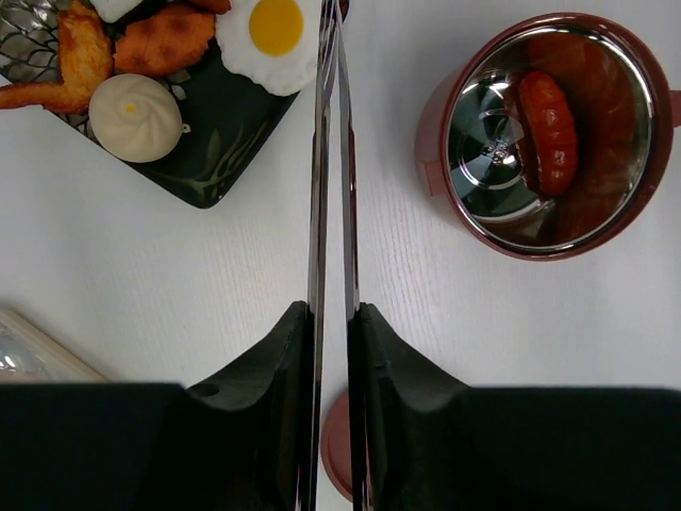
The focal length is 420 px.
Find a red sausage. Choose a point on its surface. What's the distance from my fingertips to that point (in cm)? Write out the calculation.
Where the fingertips would meet: pixel (336, 313), depth: about 14.9 cm
Red sausage: pixel (545, 106), depth: about 30.5 cm
Ahead = object depth - fingertip depth = 30.5 - 14.9 = 15.6 cm
Right of the fingertips: about 15.3 cm
Down from the fingertips: about -13.2 cm
Total distance = sqrt(ahead^2 + right^2 + down^2) = sqrt(15.6^2 + 15.3^2 + (-13.2)^2) = 25.5 cm
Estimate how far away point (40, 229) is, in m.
0.331
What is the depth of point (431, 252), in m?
0.354
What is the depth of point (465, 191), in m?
0.342
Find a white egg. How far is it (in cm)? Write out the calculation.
Location: (266, 43)
Edge pixels: (220, 47), (317, 47)
Size in pixels = 317 - 220 = 97 px
Actual size: about 7.2 cm
Depth = focal length * actual size / size in pixels = 420 * 7.2 / 97 = 31.2 cm
